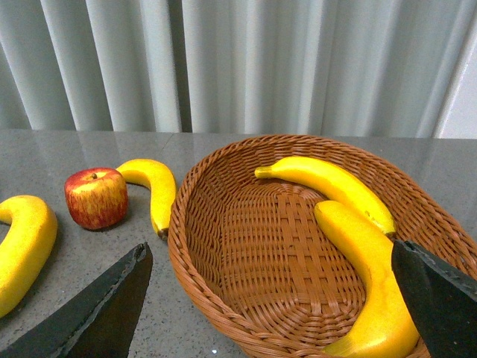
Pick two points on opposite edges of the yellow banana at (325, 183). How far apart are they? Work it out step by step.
Physical size: about 15.8 cm
Opposite edges: (276, 162), (389, 212)
Size in pixels = sqrt((389 - 276)^2 + (212 - 162)^2) = 124 px
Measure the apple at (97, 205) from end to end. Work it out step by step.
Physical size: about 7.6 cm
Opposite edges: (92, 168), (101, 228)
Size in pixels = sqrt((101 - 92)^2 + (228 - 168)^2) = 61 px
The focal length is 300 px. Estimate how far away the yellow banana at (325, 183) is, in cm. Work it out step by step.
Distance = focal length * physical size / size in pixels = 300 * 15.8 / 124 = 38.2 cm
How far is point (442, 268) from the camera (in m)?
0.081
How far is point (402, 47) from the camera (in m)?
0.568
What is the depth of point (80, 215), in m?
0.334
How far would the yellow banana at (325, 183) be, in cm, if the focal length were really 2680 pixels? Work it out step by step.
Distance = focal length * physical size / size in pixels = 2680 * 15.8 / 124 = 341.5 cm
